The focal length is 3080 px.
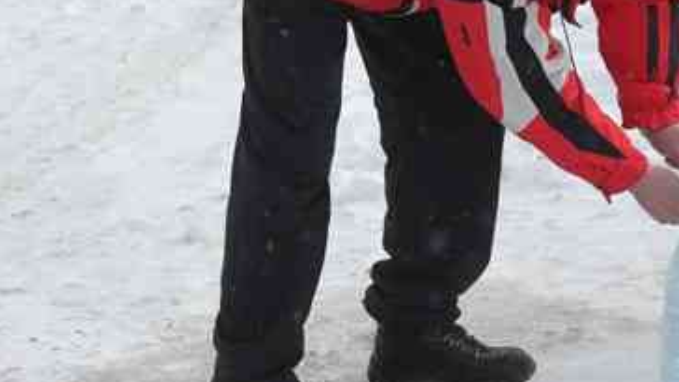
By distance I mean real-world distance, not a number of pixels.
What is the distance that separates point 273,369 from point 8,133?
456 cm

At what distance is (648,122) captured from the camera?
595cm

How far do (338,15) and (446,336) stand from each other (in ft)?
3.84

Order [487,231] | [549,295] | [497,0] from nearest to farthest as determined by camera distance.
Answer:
[497,0] < [487,231] < [549,295]

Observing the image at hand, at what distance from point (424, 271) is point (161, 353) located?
3.54ft

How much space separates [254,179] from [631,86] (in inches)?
29.8

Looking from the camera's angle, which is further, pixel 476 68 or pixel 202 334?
pixel 202 334

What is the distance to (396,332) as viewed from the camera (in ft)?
22.5

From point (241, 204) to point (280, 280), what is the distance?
0.57 feet

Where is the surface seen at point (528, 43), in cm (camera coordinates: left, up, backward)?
(-33, 26, -532)

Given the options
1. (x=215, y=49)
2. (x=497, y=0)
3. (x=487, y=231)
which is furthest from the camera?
(x=215, y=49)

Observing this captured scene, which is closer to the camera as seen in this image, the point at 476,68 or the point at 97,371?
the point at 476,68

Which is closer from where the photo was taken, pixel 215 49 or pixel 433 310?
pixel 433 310

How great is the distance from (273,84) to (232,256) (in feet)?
1.43

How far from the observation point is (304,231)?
6122 millimetres

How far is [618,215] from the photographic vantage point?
8881 mm

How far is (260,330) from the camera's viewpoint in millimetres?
6188

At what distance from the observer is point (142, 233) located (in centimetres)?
893

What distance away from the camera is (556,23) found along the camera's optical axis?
38.2 feet

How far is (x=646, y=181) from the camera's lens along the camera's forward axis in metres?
5.61

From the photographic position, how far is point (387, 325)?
686 cm

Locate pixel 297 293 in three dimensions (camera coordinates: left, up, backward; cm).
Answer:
(8, -21, -620)

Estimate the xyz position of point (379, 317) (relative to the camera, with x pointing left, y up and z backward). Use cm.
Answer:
(-9, -28, -686)
